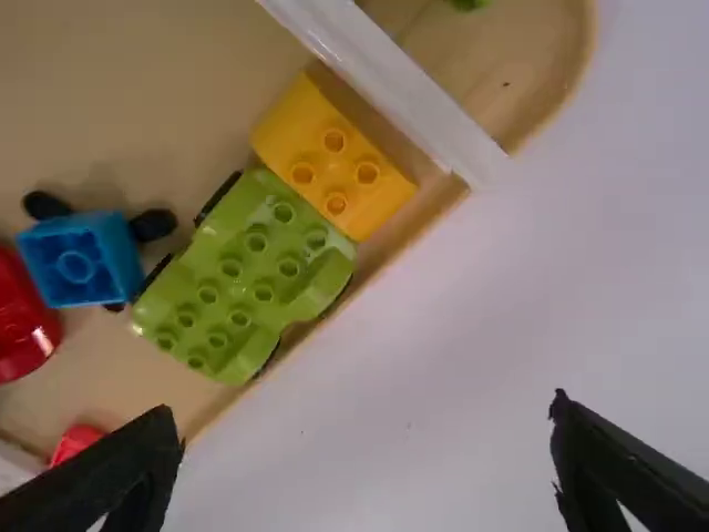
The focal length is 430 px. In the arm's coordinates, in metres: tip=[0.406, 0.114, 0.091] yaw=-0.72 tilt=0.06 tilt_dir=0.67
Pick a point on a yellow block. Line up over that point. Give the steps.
Yellow block: pixel (304, 139)
Where the gripper would land: (362, 253)
Error right in the picture ~ -0.021 m
Error up in the picture ~ 0.051 m
Picture right, in the arm's axes = (cos(yaw), sin(yaw)) = (cos(-0.72), sin(-0.72)) = (0.752, -0.659)
Picture up, in the arm's axes = (-sin(yaw), cos(yaw)) = (0.659, 0.752)
Move = error right * picture right + error up * picture up = -0.021 * (0.752, -0.659) + 0.051 * (0.659, 0.752) = (0.018, 0.052) m
New position = tip + move = (0.406, 0.114) + (0.018, 0.052) = (0.424, 0.166) m
Distance to move = sqrt(0.018**2 + 0.052**2) = 0.055 m
Already lined up (within 0.02 m)? 0.055 >= 0.02, so no
